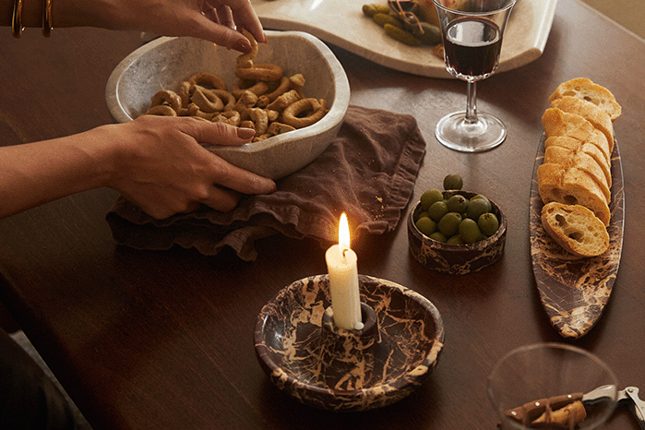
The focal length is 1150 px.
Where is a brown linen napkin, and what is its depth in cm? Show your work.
Location: (304, 193)
Opposite edges: (118, 241), (424, 154)
Apparent span = sqrt((424 - 118)^2 + (241 - 154)^2) = 318 px
Actual span: about 30.3 cm
Distance from the camera = focal length * actual span / apparent span = 1150 * 30.3 / 318 = 109.6 cm
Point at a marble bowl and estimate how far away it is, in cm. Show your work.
Location: (222, 63)
Opposite edges: (114, 69), (345, 109)
Apparent span = sqrt((345 - 114)^2 + (109 - 69)^2) = 234 px
Actual span: about 23.5 cm
Distance from the camera = focal length * actual span / apparent span = 1150 * 23.5 / 234 = 115.5 cm
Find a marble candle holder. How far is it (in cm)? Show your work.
Location: (349, 351)
Opposite edges: (255, 342), (442, 342)
Apparent span = 442 - 255 = 187 px
Actual span: about 15.6 cm
Distance from the camera = focal length * actual span / apparent span = 1150 * 15.6 / 187 = 95.9 cm
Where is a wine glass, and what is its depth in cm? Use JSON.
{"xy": [471, 51], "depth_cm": 114.3}
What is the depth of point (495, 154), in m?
1.198
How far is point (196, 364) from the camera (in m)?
0.964
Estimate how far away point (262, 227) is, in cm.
106.4
